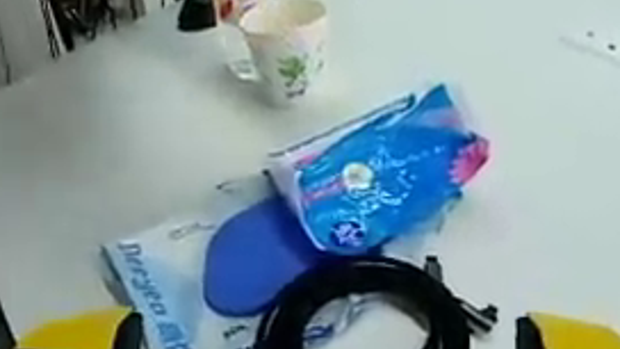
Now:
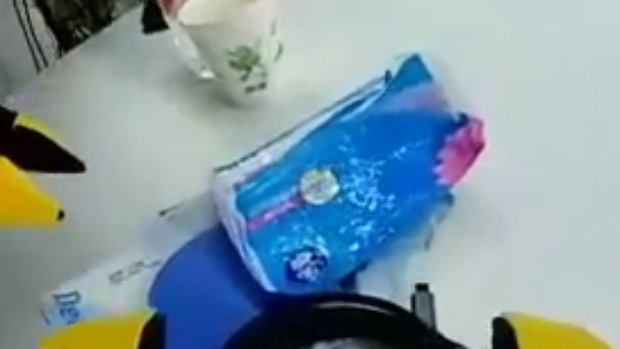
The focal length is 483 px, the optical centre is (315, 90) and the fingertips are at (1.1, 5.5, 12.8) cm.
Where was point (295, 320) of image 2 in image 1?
[336, 275]
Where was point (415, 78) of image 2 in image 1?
[439, 103]
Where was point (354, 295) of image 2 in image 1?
[383, 258]
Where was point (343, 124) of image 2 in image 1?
[377, 130]
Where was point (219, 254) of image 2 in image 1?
[274, 221]
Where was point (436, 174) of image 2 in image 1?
[450, 176]
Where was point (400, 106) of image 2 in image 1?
[424, 122]
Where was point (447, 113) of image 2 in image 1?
[462, 131]
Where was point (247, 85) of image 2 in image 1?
[289, 90]
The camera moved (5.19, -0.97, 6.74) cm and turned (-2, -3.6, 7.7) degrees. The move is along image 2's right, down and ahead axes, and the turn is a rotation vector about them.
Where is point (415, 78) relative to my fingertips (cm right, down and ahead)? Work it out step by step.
Match in image 1: (439, 103)
Lens distortion: small
Corrected for the turn = (439, 103) rotated by (2, 3.6, -7.7) degrees = (471, 67)
Shift in x = 471 - 415 = 56 px
Pixels from centre = 471 - 315 = 156 px
Depth = (focal length · move right - pixels from centre · move ahead) / shift = (483 · 5.19 - 156 · 6.74) / 56 = (2506.77 - 1051.44) / 56 = 1455.33 / 56 = 26.0 cm
Right of the camera = (x - centre x) · depth / focal length = (415 - 315) · 26.0 / 483 = 5.4 cm
Down from the camera = (y - centre y) · depth / focal length = (78 - 90) · 26.0 / 483 = -0.6 cm
From the fingertips = (right, down, depth) - fingertips = (5.4, -0.6, 26.0) - (1.1, 5.5, 12.8) = (4.3, -6.1, 13.2) cm
Between the fingers? no
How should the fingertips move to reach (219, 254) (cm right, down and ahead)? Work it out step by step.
Match in image 1: (274, 221)
Lens distortion: small
Corrected for the turn = (274, 221) rotated by (2, 3.6, -7.7) degrees = (321, 205)
Shift in x = 321 - 219 = 102 px
Pixels from centre = 321 - 315 = 6 px
Depth = (focal length · move right - pixels from centre · move ahead) / shift = (483 · 5.19 - 6 · 6.74) / 102 = (2506.77 - 40.44) / 102 = 2466.33 / 102 = 24.2 cm
Right of the camera ≈ -5.1 cm
Down from the camera ≈ 8.7 cm
From the fingertips = (right, down, depth) - fingertips = (-5.1, 8.7, 24.2) - (1.1, 5.5, 12.8) = (-6.2, 3.2, 11.4) cm
Between the fingers? no
